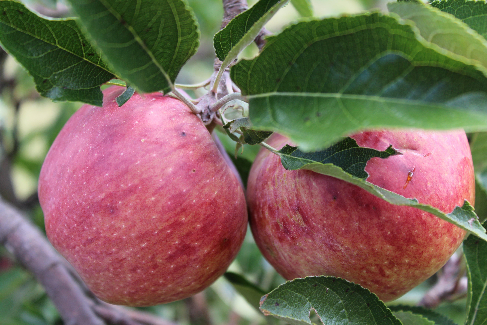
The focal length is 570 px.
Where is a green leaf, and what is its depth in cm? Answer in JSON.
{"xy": [335, 156], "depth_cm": 19.2}
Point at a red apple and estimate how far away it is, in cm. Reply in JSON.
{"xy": [364, 218], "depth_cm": 19.1}
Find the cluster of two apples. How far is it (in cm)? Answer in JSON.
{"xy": [199, 215], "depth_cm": 19.8}
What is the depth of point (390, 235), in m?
0.193
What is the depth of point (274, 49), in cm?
16.9
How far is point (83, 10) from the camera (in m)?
0.154
